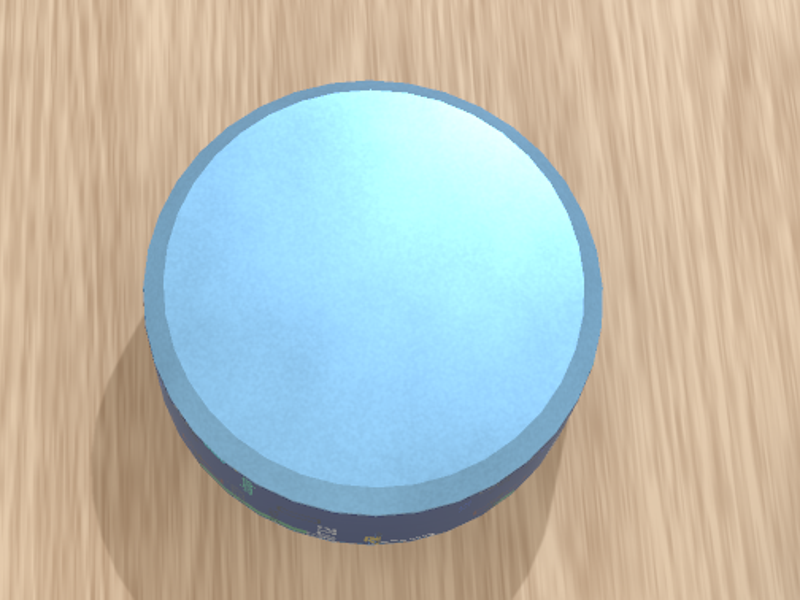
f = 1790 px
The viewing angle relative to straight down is 19°.
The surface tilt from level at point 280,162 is 0°.
